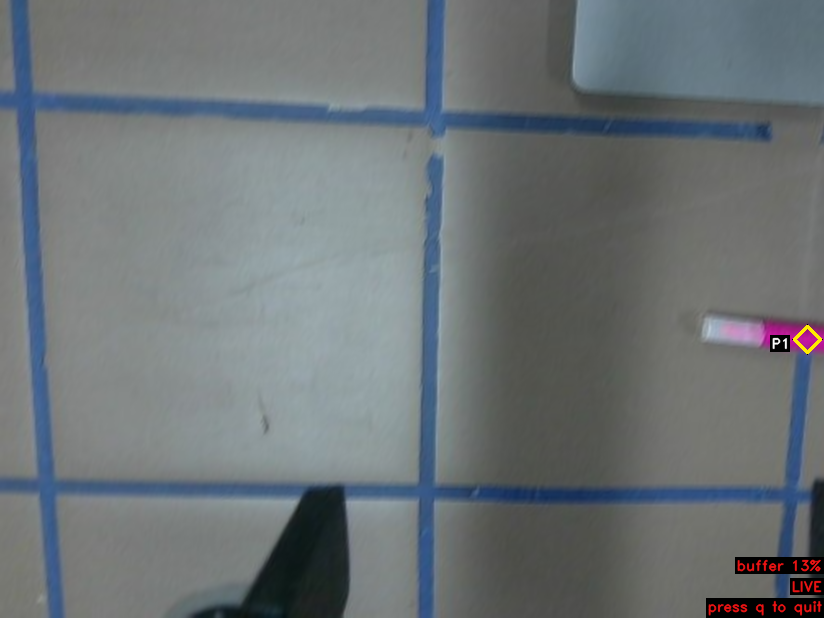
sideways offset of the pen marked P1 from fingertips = 169 mm right.
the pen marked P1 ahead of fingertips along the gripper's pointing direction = 315 mm.
